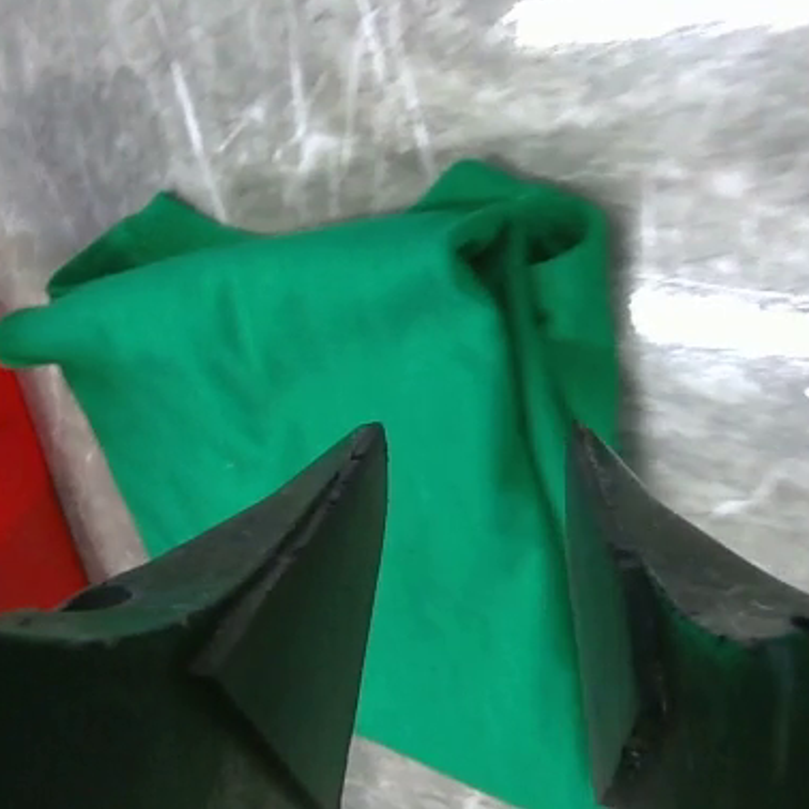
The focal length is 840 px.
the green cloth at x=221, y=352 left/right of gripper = left
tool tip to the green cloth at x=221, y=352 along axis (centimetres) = 8
